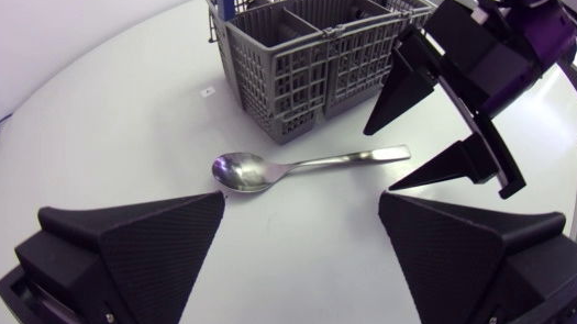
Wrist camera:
So is pixel (280, 294) further from the camera than 0.084 meters, would you say?
Answer: yes
dist pixel (365, 256) to pixel (150, 310)? In meters, please. Number only.
Answer: 0.179
Is pixel (374, 76) less than 0.1 meters away from where the picture was taken?
Answer: no
Which is farther away in this picture, pixel (150, 310) or pixel (365, 256)?
Answer: pixel (365, 256)
what is distance of pixel (340, 36) to the camera
In meters, please. Number only.
Answer: 0.173
Looking at this photo, what's the depth of pixel (344, 19)? In meters, please. Number only.
Answer: 0.255
